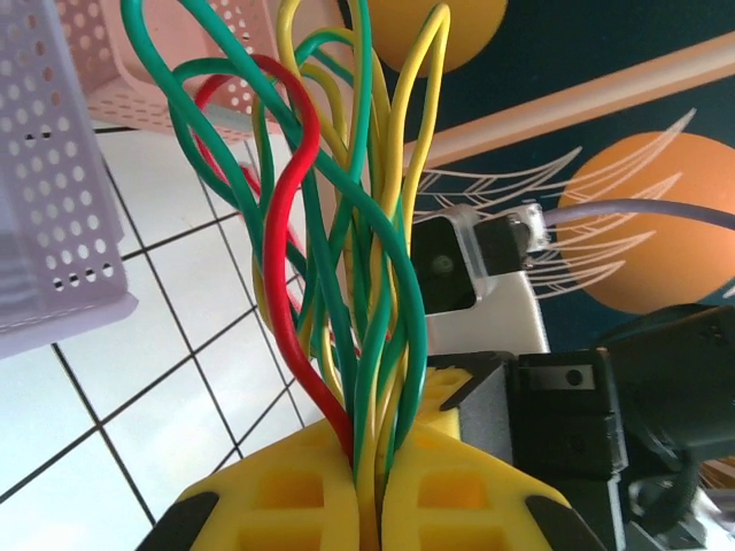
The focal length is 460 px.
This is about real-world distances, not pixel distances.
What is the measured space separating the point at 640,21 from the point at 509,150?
7.47 inches

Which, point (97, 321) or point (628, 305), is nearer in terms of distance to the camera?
point (97, 321)

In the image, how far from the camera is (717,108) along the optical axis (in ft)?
1.63

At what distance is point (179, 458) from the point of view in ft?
1.21

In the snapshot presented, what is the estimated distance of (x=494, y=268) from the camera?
0.19m

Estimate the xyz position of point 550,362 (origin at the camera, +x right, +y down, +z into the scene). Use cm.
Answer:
(7.1, 3.2, 17.3)

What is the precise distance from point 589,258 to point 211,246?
1.547 ft

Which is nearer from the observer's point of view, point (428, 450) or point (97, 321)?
point (428, 450)

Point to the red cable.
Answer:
(277, 231)

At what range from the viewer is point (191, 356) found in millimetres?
401

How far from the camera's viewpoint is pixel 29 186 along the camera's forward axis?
27.9 centimetres

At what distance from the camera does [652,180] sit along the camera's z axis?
0.54 metres

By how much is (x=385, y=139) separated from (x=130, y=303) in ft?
0.76

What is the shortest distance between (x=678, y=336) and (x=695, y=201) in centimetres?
42.7

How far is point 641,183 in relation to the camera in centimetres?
54.8

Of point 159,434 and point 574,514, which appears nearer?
point 574,514

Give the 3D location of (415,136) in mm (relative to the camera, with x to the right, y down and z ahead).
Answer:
(68, -194, 619)

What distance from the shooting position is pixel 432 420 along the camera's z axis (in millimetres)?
129

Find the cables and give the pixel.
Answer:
(362, 287)
